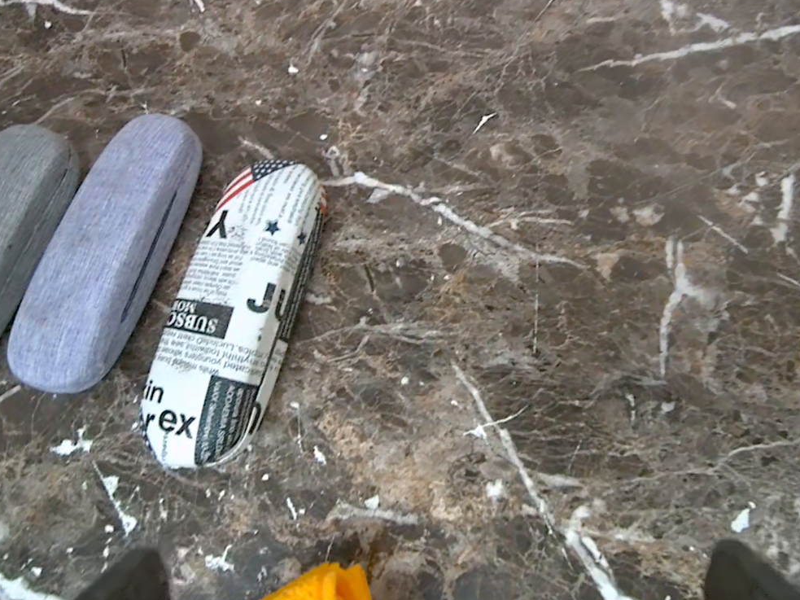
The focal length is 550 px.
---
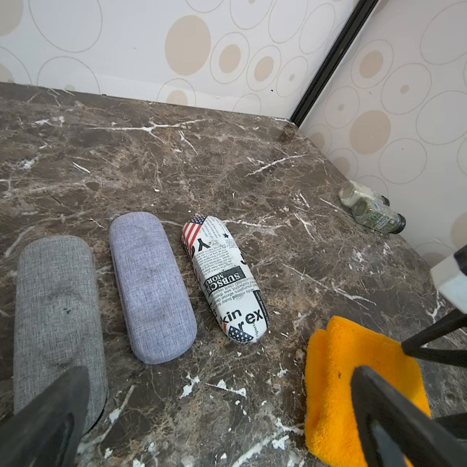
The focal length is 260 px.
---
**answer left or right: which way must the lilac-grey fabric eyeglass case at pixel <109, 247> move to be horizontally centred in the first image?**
Right.

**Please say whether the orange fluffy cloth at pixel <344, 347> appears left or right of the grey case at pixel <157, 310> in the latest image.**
Right.

